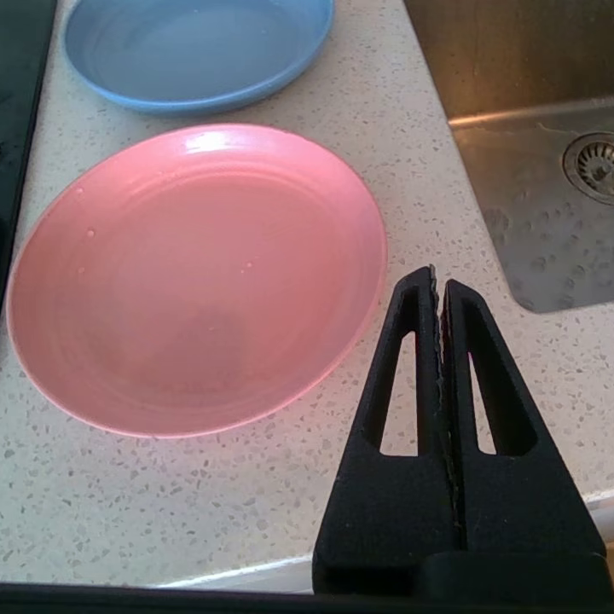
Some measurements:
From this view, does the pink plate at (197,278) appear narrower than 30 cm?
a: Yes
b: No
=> a
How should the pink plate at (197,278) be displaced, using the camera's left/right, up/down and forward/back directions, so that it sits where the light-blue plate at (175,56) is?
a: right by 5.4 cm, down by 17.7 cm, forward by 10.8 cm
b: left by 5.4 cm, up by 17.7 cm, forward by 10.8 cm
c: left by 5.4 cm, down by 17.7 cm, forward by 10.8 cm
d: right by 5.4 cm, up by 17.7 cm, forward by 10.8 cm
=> b
